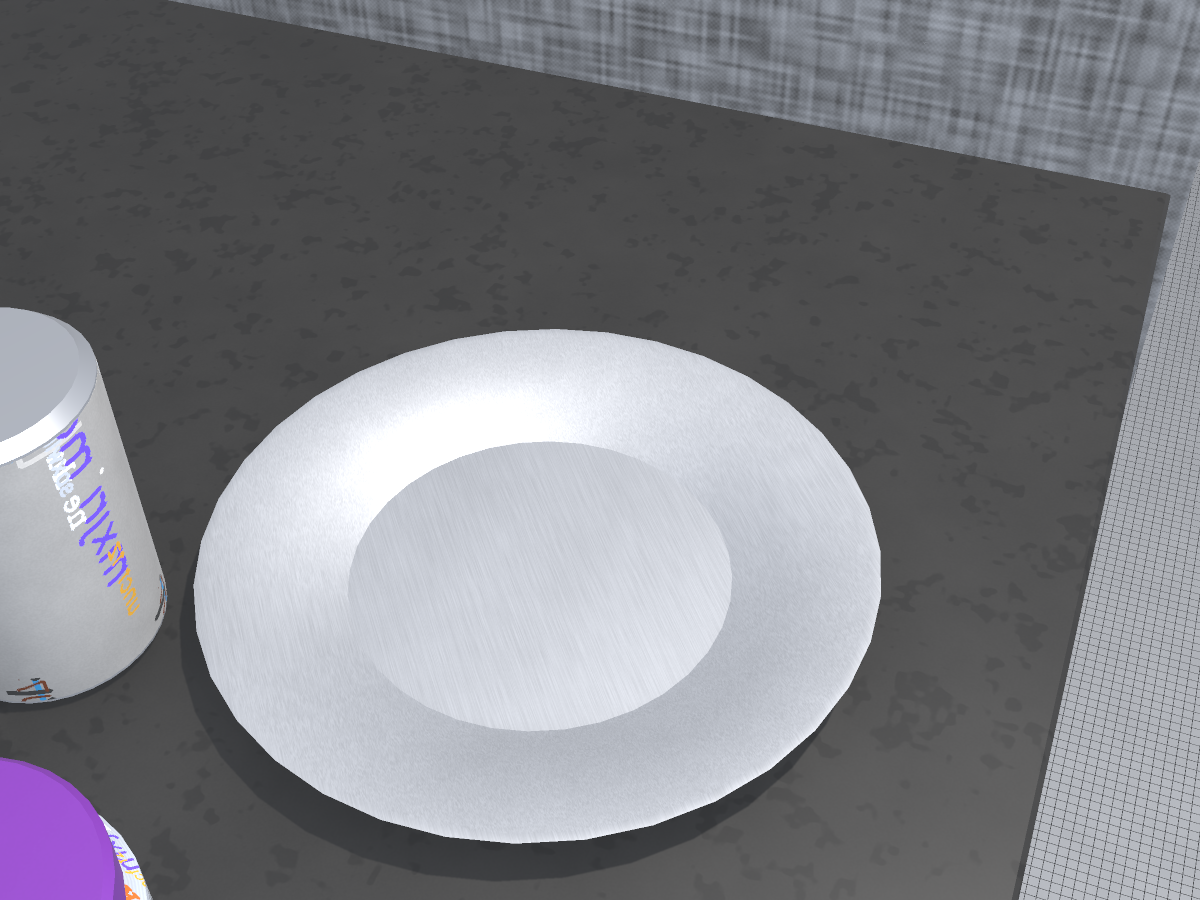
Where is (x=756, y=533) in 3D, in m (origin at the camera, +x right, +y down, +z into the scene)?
(0.055, 0.029, 0.543)

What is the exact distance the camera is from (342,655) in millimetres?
507

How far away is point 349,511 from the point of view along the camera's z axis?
55.4cm

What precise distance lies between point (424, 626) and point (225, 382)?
157 mm

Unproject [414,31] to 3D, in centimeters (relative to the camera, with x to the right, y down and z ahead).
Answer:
(-10.3, -23.3, 86.5)

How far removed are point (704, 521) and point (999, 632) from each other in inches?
4.25

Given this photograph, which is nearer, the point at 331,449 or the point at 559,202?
the point at 331,449

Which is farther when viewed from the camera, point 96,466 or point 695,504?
point 695,504

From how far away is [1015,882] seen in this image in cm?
45.3

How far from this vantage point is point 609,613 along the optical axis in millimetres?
522

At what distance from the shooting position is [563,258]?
0.671 meters

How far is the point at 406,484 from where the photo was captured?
1.861 feet

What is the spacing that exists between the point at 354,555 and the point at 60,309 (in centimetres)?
20.1

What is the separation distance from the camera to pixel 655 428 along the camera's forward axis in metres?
0.581

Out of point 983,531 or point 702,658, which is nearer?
point 702,658

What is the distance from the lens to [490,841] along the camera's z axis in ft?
1.523

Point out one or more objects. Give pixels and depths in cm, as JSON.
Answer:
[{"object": "plate", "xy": [537, 586], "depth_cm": 53.1}]

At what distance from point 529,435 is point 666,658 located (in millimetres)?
116
